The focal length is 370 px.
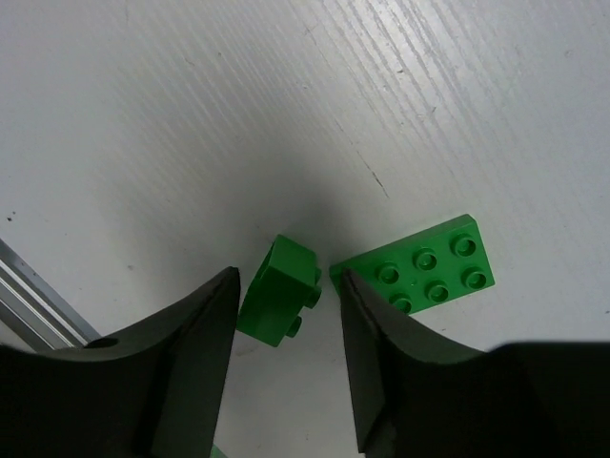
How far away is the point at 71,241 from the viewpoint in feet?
0.56

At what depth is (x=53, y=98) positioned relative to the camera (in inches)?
5.80

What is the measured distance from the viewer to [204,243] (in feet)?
0.55

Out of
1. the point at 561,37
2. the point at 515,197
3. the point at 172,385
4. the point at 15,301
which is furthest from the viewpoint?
the point at 15,301

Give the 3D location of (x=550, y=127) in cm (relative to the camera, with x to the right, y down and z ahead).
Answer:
(9.4, -4.1, 14.2)

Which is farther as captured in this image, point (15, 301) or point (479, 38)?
point (15, 301)

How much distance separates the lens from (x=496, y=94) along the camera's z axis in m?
0.14

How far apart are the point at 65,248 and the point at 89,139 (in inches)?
2.11

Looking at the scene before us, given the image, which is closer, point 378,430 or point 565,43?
point 378,430

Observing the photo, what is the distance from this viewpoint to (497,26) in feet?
0.43

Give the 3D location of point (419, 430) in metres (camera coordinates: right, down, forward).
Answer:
(0.018, 0.031, 0.058)

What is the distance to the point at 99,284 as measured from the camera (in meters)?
0.18

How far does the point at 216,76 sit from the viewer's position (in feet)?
0.46

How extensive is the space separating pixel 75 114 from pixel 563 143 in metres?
0.19

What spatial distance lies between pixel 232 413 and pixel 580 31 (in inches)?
9.00

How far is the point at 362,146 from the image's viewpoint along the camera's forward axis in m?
0.15

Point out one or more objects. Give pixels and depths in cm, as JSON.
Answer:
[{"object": "flat dark green lego", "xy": [430, 269], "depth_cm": 15.3}, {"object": "small dark green lego", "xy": [280, 294], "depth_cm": 13.9}]
